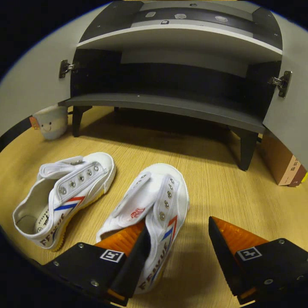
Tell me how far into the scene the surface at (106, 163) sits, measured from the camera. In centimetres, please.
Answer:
Roughly 22.3 cm
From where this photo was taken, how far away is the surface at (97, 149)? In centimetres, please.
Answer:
Roughly 31.3 cm
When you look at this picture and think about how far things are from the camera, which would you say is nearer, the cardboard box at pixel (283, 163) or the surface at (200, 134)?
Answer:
The cardboard box at pixel (283, 163)
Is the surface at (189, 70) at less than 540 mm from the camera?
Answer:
Yep
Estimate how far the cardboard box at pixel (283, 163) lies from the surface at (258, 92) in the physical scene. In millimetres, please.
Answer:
Roughly 228 mm
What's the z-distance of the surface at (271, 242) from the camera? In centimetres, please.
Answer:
Roughly 4.7 cm
